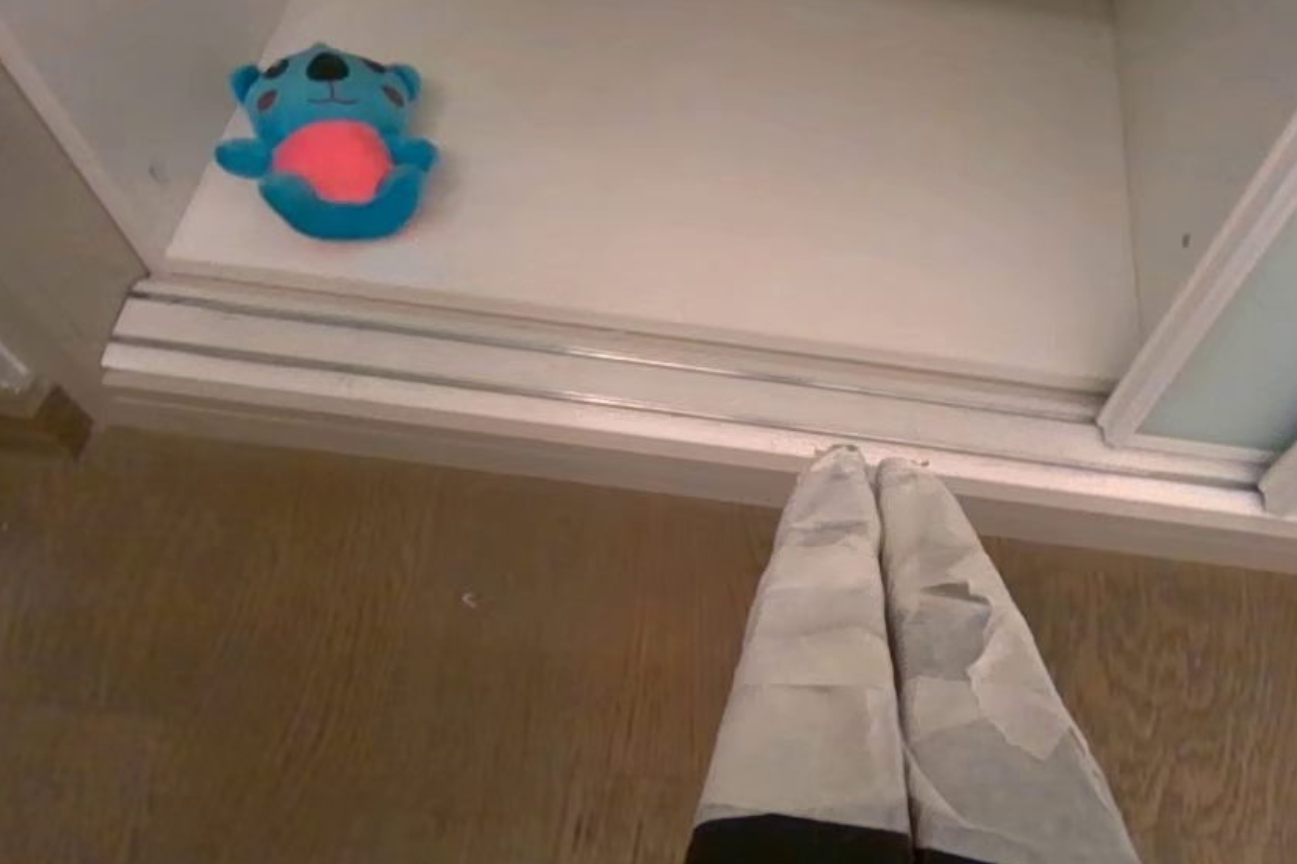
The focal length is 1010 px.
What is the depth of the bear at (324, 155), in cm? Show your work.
Physical span ≈ 14.0 cm
Edges: (304, 235), (351, 54)
Span in the image = sqrt((351 - 304)^2 + (235 - 54)^2) = 187 px
Depth = focal length * physical span / span in the image = 1010 * 14.0 / 187 = 75.6 cm
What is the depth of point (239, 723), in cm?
67.1
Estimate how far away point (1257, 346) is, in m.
0.626
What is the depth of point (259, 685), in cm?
68.2
